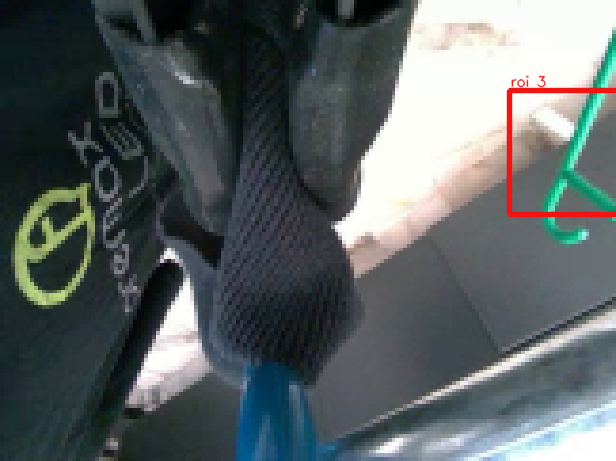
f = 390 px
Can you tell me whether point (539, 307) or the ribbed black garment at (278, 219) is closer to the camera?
ribbed black garment at (278, 219)
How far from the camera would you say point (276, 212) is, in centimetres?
6.9
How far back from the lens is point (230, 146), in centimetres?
6.4
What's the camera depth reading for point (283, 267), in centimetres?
7.1
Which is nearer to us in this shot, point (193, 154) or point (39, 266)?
point (193, 154)
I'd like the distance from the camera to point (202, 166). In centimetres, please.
6.5
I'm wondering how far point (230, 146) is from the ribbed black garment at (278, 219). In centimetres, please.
1.5
